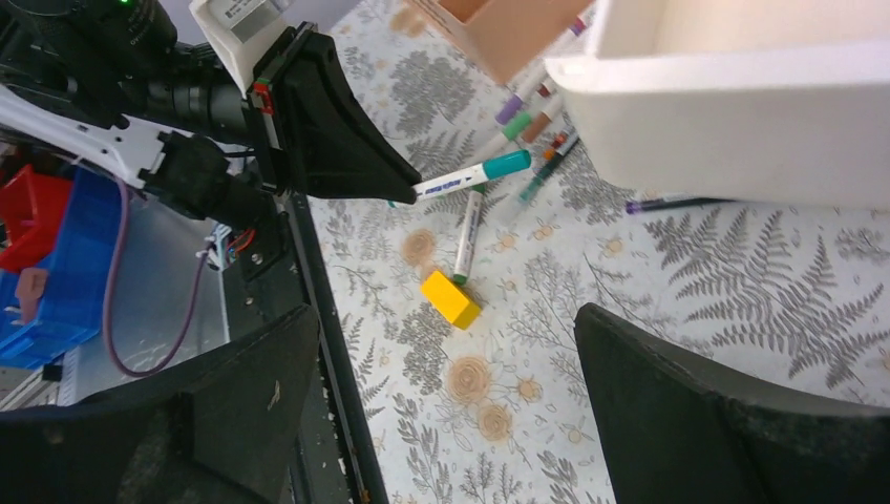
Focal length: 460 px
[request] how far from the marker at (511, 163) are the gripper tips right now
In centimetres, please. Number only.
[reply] 16.8
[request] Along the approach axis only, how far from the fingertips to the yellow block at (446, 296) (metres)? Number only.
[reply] 0.146
